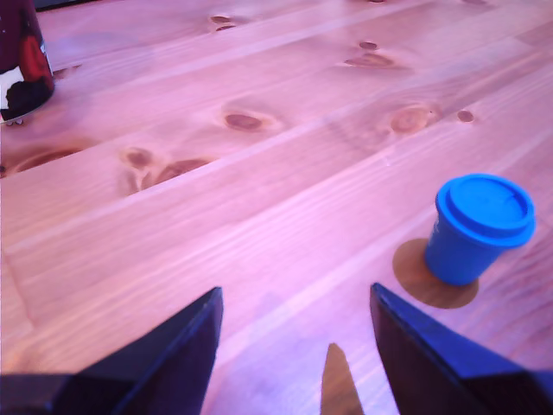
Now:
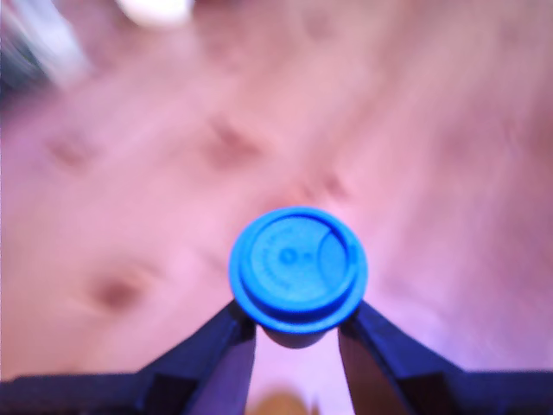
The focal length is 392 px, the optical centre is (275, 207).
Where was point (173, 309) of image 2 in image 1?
[288, 145]
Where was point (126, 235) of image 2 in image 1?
[259, 84]
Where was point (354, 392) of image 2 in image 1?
on the gripper
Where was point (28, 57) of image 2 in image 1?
out of view
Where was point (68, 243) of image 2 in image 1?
[208, 72]
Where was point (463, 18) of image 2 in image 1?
out of view
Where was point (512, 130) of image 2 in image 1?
out of view
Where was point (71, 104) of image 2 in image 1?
out of view
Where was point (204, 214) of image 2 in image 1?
[332, 92]
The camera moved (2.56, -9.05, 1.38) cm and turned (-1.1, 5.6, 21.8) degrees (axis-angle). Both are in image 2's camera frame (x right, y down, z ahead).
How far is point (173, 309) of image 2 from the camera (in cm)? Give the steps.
Match in image 1: (288, 145)
Lens distortion: small
Corrected for the turn = (288, 145) rotated by (1.1, -5.6, -21.8) degrees = (225, 144)
Disparity in y = 144 − 309 = -165 px
Pixels from centre = 144 − 207 = -63 px
Depth = (focal length × move down − pixels from centre × move ahead) / disparity = (392 × (-9.05) − (-63) × 1.38) / (-165) = (-3547.6 − (-86.94)) / (-165) = -3460.66 / (-165) = 21.0 cm
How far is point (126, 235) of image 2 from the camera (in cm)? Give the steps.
Match in image 1: (259, 84)
Lens distortion: small
Corrected for the turn = (259, 84) rotated by (1.1, -5.6, -21.8) degrees = (174, 96)
Disparity in y = 96 − 235 = -139 px
Pixels from centre = 96 − 207 = -111 px
Depth = (focal length × move down − pixels from centre × move ahead) / disparity = (392 × (-9.05) − (-111) × 1.38) / (-139) = (-3547.6 − (-153.18)) / (-139) = -3394.42 / (-139) = 24.4 cm
